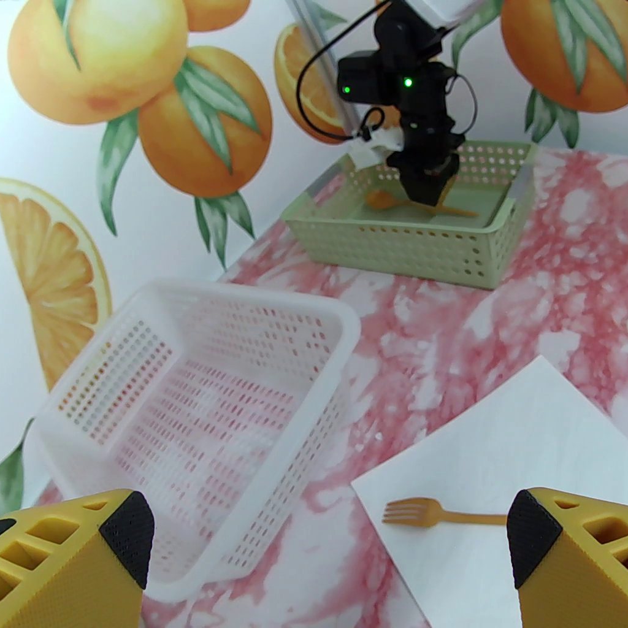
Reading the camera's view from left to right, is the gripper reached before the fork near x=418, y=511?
yes

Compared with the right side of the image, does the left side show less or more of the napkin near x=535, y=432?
less

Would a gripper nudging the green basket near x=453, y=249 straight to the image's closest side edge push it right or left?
right

